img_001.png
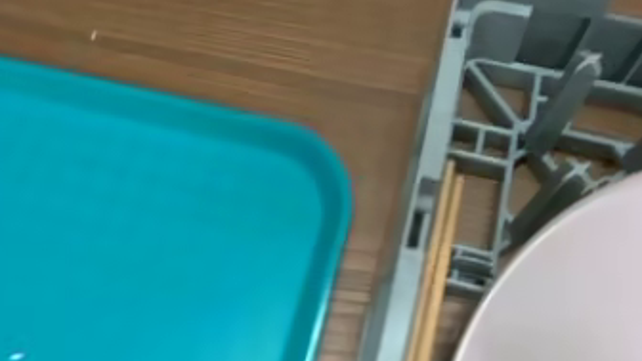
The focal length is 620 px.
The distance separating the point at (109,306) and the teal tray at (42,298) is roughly 3.6 centimetres.
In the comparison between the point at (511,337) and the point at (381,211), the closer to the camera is the point at (511,337).
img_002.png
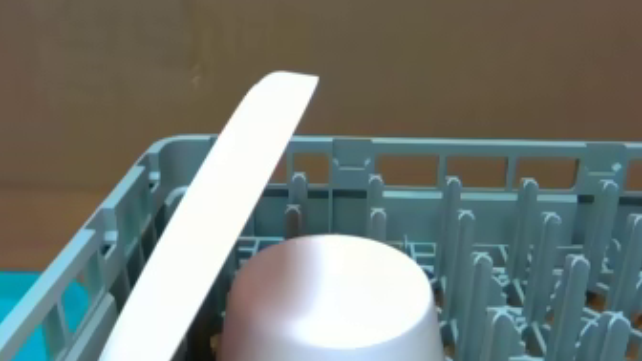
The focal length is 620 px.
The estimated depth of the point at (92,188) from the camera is 64.4 centimetres.
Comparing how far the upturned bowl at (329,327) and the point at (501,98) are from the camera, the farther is the point at (501,98).
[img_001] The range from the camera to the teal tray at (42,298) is 31.6 centimetres.
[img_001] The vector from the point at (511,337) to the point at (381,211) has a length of 12.7 centimetres.
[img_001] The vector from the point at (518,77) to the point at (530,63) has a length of 0.9 centimetres.
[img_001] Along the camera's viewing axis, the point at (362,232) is 33.5 centimetres out.
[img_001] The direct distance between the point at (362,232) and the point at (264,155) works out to 7.0 centimetres.
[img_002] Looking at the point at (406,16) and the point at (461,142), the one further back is the point at (406,16).
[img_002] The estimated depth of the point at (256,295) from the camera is 28.7 centimetres.
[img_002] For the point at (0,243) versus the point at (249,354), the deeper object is the point at (0,243).
